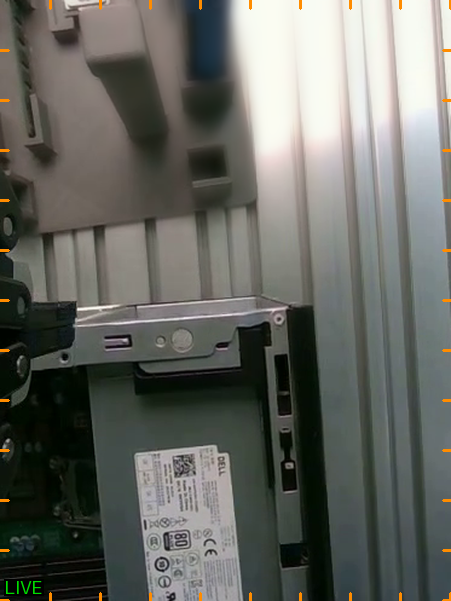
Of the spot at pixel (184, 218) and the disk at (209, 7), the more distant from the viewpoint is the spot at pixel (184, 218).
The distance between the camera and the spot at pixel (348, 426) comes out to 0.381 m.
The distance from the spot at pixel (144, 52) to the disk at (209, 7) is 0.048 m.
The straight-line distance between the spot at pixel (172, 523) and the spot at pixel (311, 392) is 0.088 m.
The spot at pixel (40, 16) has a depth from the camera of 0.359 m.
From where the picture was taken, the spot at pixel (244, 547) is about 0.221 m away.
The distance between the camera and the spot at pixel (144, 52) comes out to 0.228 m.
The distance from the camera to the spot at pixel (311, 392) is 0.209 m.
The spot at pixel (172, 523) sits 0.220 m from the camera.
